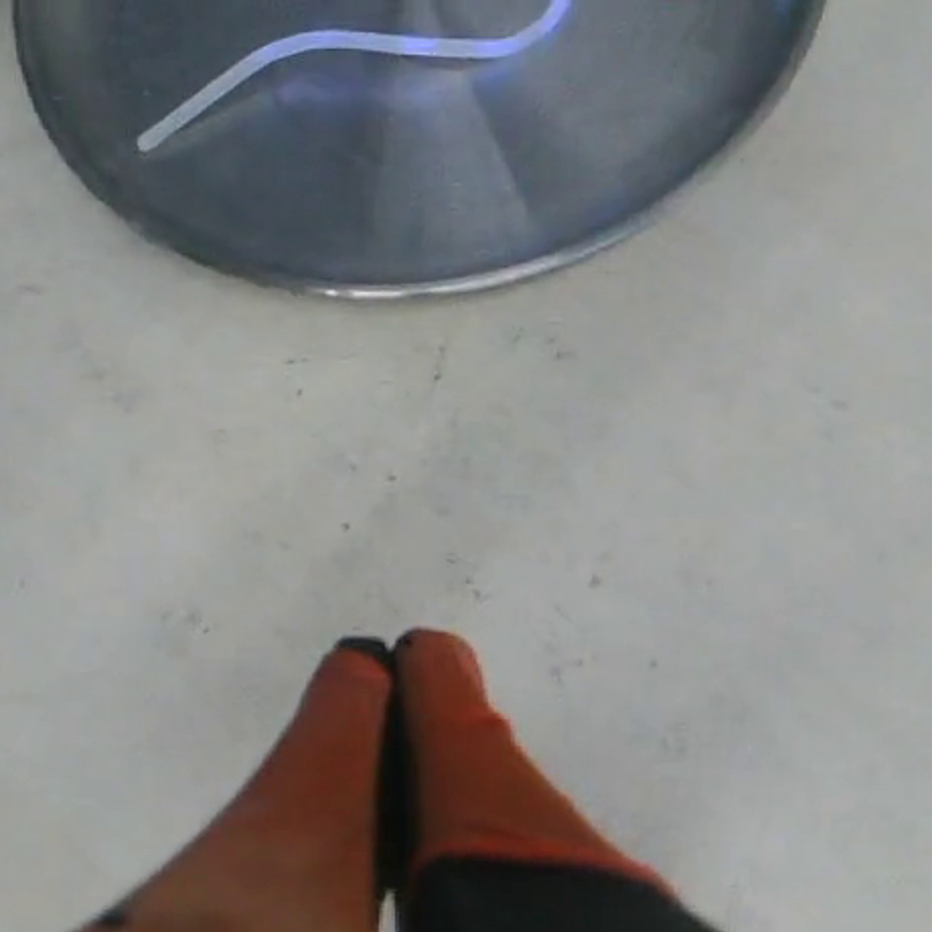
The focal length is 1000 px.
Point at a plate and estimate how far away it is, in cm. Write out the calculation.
Location: (422, 205)
Edge pixels: (59, 149), (722, 149)
Apparent span = 722 − 59 = 663 px
Real span ≈ 20.4 cm
Depth = focal length × real span ÷ apparent span = 1000 × 20.4 ÷ 663 = 30.8 cm
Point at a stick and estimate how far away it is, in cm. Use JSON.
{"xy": [361, 43], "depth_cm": 33.4}
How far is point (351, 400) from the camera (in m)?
0.296
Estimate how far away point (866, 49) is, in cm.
31.3
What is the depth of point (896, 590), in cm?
25.8
